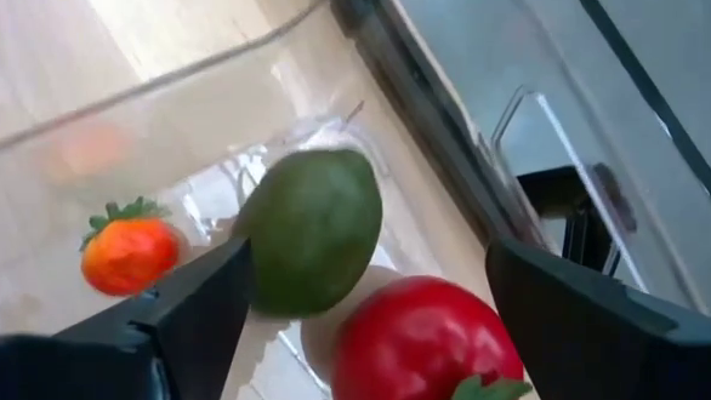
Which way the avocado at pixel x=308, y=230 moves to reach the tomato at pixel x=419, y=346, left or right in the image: right.
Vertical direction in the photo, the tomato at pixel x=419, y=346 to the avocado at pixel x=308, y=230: up.
